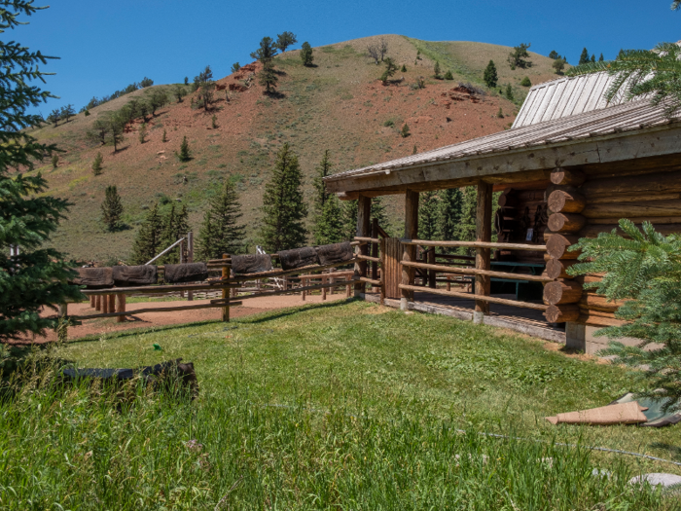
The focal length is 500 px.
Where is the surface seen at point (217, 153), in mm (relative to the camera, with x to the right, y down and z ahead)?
(-15713, -13043, 64062)

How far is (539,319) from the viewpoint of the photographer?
9906 mm

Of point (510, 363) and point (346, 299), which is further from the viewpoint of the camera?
point (346, 299)

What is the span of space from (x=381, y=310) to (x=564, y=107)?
21.9 feet

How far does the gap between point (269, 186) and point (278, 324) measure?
2467 cm

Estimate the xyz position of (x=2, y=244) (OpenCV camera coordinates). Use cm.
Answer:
(-358, -11, 532)

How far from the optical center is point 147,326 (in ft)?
39.6

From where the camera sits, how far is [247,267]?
38.5ft

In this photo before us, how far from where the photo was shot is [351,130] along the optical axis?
67.0 meters

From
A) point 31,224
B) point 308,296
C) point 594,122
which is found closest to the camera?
point 31,224

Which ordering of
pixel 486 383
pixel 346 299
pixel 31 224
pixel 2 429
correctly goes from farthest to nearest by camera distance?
1. pixel 346 299
2. pixel 486 383
3. pixel 31 224
4. pixel 2 429

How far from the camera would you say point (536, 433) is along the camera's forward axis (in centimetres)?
427

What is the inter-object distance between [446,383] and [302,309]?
6.40 metres

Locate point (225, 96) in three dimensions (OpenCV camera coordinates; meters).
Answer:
(-18.15, -24.97, 79.00)

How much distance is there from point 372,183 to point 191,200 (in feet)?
147

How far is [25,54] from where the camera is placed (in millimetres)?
5574

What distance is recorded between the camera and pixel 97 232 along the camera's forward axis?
48.6 m

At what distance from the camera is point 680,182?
21.1 ft

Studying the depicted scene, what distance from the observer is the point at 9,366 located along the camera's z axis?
4.95 m

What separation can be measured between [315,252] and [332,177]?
2067 mm

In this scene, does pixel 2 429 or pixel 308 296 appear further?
pixel 308 296

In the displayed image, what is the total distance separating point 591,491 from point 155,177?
208 feet

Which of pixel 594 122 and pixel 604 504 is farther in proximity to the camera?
pixel 594 122
